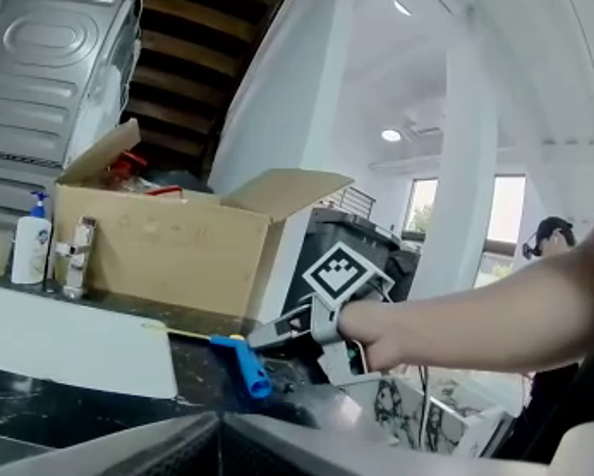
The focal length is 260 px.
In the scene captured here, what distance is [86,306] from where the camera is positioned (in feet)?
1.249

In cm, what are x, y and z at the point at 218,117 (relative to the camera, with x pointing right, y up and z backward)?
(-58.0, 100.0, -201.5)

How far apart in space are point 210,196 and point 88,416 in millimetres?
1065

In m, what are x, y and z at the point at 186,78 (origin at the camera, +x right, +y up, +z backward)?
(-0.756, 1.269, -1.774)

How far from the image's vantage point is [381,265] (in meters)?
1.412

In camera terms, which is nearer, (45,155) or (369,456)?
(369,456)

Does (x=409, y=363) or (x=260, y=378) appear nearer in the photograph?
(x=409, y=363)

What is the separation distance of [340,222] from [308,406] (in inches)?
38.03

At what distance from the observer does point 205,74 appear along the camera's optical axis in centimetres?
173.9

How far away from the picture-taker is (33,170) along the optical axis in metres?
0.556

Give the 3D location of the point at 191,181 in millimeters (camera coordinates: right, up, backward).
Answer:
(-585, 345, -1414)

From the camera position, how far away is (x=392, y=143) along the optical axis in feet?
23.237

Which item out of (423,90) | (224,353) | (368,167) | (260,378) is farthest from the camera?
(368,167)

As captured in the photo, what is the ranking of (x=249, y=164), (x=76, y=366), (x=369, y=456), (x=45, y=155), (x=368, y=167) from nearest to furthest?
(x=369, y=456) → (x=76, y=366) → (x=45, y=155) → (x=249, y=164) → (x=368, y=167)

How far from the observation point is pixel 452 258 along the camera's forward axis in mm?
1286

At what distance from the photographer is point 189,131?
2.091 metres

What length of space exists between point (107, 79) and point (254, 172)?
0.849 m

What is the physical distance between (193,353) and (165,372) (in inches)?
3.40

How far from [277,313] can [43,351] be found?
2.782 ft

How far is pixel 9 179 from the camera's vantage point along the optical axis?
508mm

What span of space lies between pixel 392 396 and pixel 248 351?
0.623 metres

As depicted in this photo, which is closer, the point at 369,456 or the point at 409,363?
the point at 369,456

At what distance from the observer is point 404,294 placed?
159.1 centimetres
